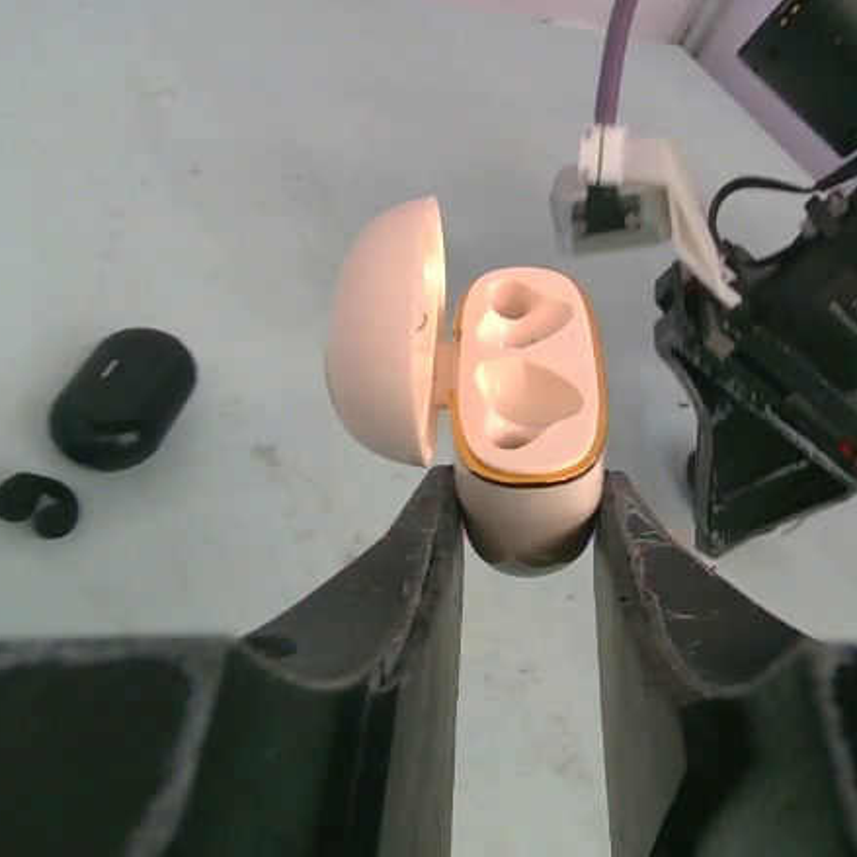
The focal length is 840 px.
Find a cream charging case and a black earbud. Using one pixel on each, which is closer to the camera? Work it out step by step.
Cream charging case: pixel (514, 369), depth: about 12.7 cm
Black earbud: pixel (26, 487), depth: about 28.2 cm
Compare the depths: 12.7 < 28.2
Answer: cream charging case
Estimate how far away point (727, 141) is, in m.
0.79
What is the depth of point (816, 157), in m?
0.83
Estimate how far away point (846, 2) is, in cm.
25.2
